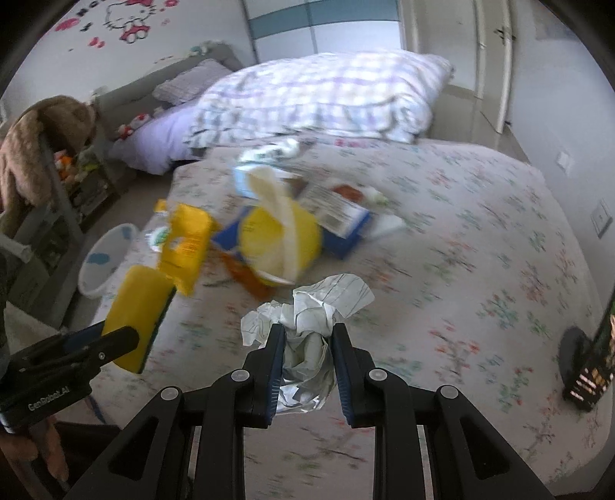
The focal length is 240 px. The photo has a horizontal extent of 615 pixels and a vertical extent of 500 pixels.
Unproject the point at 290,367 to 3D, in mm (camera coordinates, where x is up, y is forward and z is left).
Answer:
(-47, 108, 9)

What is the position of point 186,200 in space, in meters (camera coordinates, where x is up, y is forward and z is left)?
(0.128, 0.381, 0.226)

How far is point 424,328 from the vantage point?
0.19m

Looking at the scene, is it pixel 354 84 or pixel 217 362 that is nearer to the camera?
pixel 217 362

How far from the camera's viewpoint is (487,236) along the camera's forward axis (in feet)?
0.77

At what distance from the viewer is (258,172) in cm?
22.1

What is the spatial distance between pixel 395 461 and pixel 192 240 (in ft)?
0.94

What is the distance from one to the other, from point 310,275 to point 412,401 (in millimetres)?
187

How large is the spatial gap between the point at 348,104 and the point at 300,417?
1.502 ft

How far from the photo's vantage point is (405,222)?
0.27 m

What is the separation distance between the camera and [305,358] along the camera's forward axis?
4.25 inches

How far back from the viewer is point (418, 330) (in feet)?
0.62

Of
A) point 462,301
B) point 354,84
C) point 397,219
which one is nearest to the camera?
point 462,301

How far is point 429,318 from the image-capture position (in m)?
0.19

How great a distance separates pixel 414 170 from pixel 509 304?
0.825 ft

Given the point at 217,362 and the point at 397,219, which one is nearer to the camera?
the point at 217,362

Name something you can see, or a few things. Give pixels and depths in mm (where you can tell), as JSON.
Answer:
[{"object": "dark packet", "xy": [592, 365]}, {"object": "crumpled white paper wad", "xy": [311, 308], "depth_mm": 122}]

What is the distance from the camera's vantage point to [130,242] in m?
0.44
